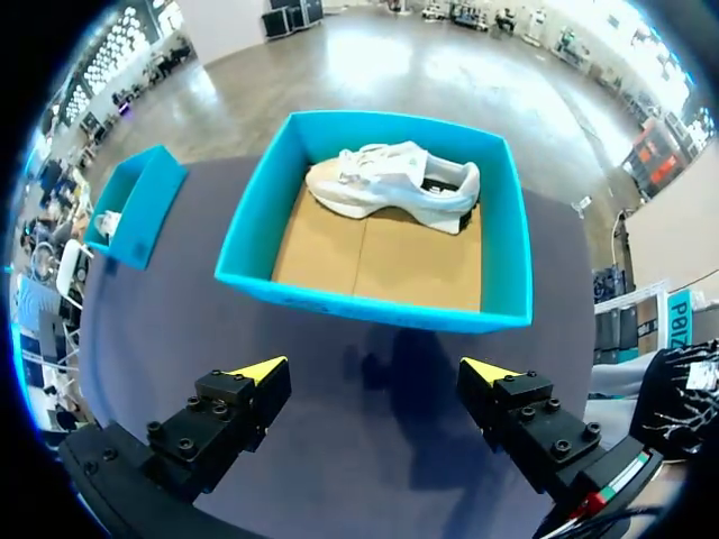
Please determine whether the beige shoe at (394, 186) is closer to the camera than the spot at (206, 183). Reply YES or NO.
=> YES
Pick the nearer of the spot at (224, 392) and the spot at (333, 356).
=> The spot at (224, 392)
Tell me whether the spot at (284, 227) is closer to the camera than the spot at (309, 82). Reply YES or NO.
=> YES
